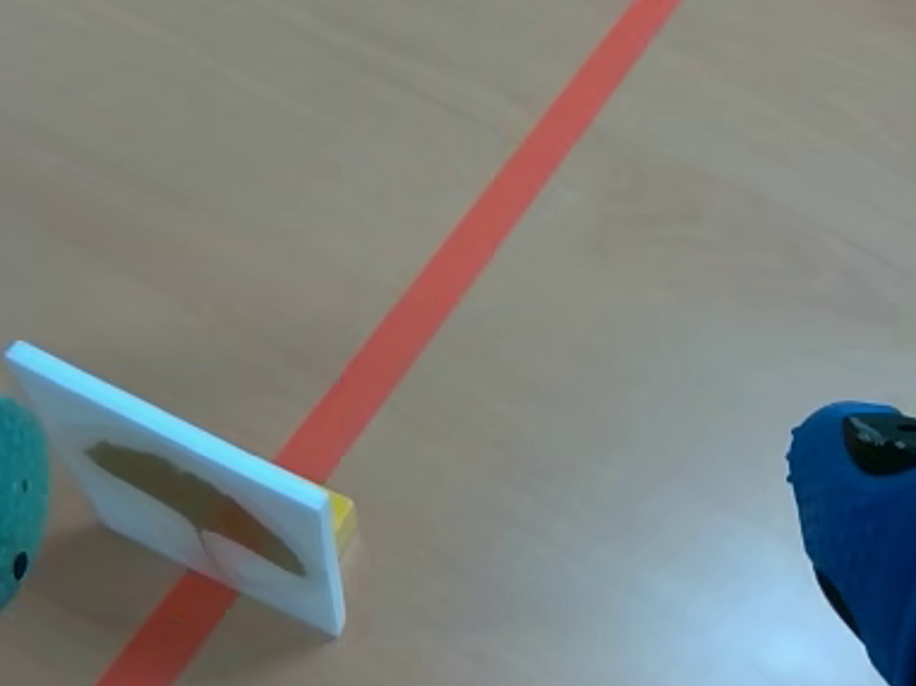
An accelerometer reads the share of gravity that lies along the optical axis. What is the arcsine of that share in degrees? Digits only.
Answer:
58
